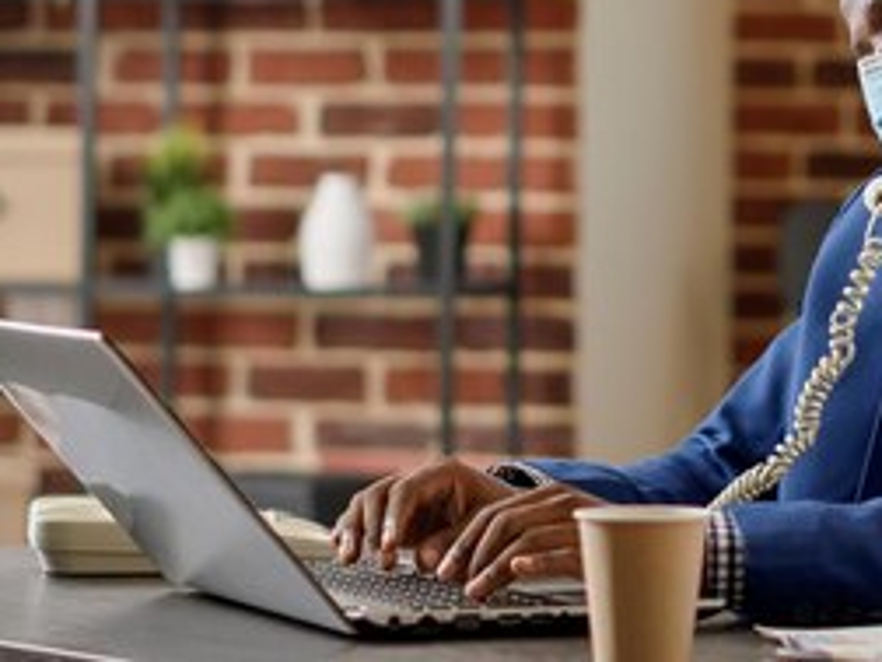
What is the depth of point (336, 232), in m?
5.03
